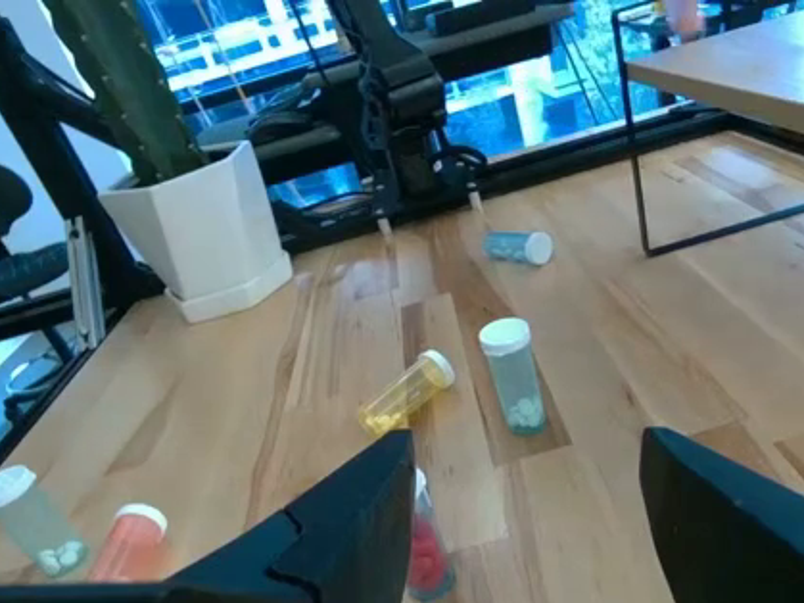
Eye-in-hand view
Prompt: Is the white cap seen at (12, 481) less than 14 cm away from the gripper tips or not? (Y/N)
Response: N

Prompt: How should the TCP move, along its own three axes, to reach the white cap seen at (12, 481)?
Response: left 25.4 cm / down 12.2 cm / forward 17.8 cm

